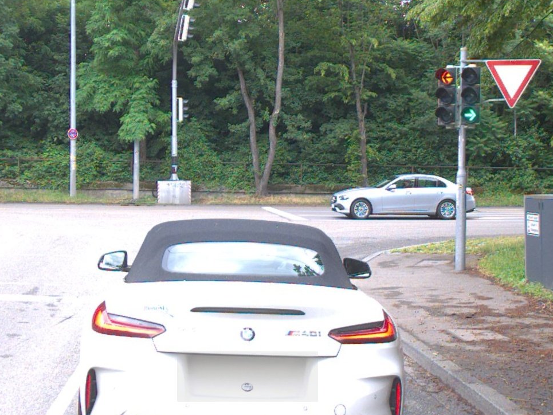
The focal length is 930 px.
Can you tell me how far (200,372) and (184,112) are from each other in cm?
3521

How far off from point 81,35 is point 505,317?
126 ft

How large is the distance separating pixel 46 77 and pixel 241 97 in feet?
33.6

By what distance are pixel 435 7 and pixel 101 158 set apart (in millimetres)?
24941

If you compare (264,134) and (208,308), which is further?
(264,134)

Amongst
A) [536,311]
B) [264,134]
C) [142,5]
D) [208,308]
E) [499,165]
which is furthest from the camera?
[499,165]

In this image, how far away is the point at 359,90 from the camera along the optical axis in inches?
1586

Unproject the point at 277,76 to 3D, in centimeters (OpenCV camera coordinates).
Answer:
(1, -548, 4064)

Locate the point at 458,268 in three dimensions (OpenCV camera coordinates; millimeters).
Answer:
(2984, 953, 15402)

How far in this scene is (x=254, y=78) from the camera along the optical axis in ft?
132

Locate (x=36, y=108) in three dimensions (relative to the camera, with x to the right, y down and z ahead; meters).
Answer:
(-11.37, -4.46, 43.23)

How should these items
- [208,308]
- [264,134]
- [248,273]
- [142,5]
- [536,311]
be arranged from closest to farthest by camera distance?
[208,308] < [248,273] < [536,311] < [142,5] < [264,134]

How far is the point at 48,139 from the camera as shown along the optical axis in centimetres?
4252

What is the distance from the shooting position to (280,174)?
47.2m

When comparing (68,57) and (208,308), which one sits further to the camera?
(68,57)

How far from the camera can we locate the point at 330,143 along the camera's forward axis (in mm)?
41726

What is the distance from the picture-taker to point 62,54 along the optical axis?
44.3 meters

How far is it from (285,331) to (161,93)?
40466 mm

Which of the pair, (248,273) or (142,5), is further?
(142,5)

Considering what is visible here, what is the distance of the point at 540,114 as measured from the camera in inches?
1828

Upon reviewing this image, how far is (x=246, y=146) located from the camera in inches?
1632

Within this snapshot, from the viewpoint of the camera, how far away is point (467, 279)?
553 inches

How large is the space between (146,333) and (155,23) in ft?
116
